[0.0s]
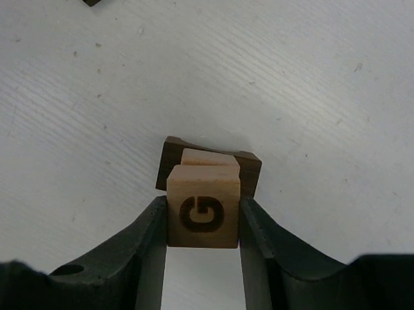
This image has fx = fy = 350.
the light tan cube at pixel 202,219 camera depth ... 14 cm.
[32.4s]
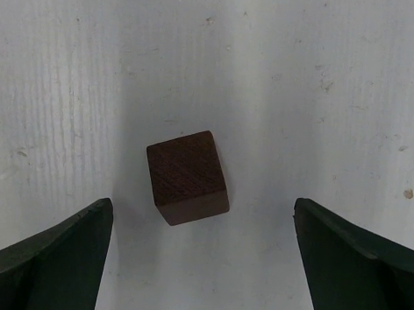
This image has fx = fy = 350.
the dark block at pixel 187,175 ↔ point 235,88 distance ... 4 cm.
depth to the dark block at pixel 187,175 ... 14 cm.
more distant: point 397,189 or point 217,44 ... Point 397,189.
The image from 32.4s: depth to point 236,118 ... 15 cm.
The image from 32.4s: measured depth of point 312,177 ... 16 cm.
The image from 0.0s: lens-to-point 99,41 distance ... 21 cm.
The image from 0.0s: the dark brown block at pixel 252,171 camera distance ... 19 cm.
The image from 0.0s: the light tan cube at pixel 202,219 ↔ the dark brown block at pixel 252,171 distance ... 6 cm.
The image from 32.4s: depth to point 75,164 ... 15 cm.
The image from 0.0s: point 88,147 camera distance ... 22 cm.
